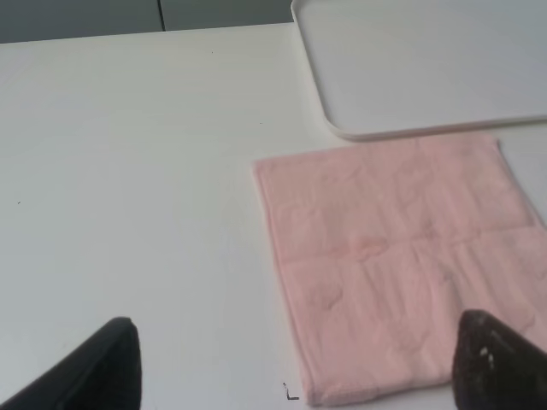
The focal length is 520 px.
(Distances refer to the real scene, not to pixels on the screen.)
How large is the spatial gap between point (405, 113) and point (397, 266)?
0.192m

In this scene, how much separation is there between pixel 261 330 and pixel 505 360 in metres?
0.316

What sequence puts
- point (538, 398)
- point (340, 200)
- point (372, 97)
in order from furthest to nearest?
point (372, 97) → point (340, 200) → point (538, 398)

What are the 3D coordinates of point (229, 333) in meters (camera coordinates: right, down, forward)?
(-0.033, 0.098, 0.391)

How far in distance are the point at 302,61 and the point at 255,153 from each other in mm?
158

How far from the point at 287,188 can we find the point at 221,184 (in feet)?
0.202

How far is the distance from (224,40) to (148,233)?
28.9 centimetres

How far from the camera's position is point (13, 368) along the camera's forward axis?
1.219ft

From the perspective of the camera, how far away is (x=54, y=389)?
0.079 meters

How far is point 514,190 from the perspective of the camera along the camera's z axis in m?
0.484

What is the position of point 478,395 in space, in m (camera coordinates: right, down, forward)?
(0.038, 0.036, 0.098)

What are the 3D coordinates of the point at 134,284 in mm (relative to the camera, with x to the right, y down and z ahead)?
(-110, 65, 416)

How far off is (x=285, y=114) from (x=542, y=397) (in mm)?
485

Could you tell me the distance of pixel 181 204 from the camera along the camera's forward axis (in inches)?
18.46

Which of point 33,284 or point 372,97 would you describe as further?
point 372,97

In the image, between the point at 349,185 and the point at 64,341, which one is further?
the point at 349,185

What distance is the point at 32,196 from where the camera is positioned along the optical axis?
0.471m

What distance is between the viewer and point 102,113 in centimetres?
54.3

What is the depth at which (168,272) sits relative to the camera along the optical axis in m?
0.424

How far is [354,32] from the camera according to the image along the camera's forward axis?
2.098 ft

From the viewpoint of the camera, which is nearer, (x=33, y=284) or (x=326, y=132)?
(x=33, y=284)

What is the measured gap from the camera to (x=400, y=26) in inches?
25.58

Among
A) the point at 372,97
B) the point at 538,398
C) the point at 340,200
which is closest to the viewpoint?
the point at 538,398
